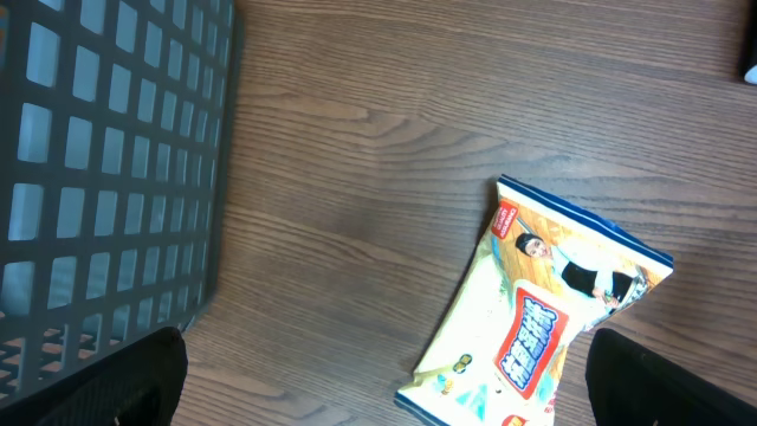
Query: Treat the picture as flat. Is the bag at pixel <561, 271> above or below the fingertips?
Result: above
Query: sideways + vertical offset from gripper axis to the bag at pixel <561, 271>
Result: 0.134 meters to the right, then 0.090 meters down
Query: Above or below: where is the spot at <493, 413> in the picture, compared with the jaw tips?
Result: below
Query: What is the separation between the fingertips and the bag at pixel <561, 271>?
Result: about 0.230 meters
